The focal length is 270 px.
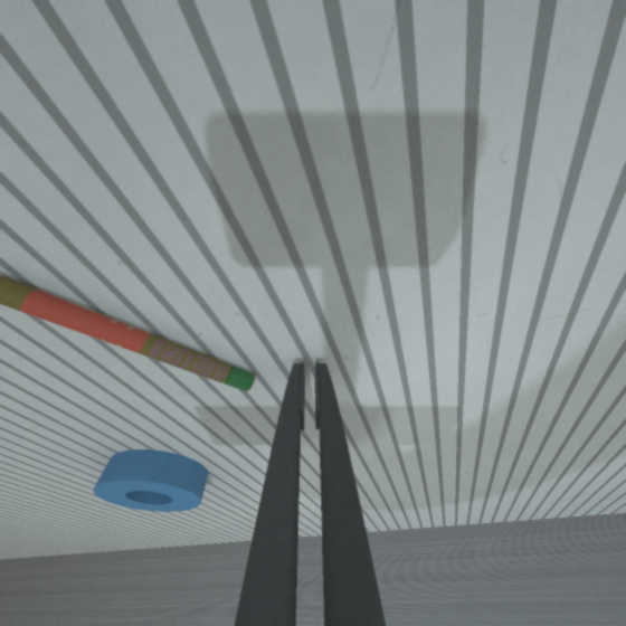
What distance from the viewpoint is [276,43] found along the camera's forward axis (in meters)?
0.055

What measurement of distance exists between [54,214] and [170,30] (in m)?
0.060

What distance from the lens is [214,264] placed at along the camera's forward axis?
89 millimetres

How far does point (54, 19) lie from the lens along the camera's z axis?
53 millimetres

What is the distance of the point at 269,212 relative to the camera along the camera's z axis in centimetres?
7.8

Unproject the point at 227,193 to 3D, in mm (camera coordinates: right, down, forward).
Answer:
(-24, -33, 75)

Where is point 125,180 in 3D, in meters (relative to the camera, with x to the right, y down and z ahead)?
(-0.051, -0.036, 0.073)

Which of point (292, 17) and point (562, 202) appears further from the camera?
point (562, 202)

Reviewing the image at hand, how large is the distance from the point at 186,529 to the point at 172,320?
0.370m

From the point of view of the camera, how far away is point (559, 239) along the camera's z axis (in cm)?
8.4

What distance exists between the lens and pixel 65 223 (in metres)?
0.080

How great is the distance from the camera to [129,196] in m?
0.075

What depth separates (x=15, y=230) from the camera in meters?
0.082

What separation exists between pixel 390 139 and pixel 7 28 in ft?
0.275

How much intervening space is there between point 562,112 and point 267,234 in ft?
0.260
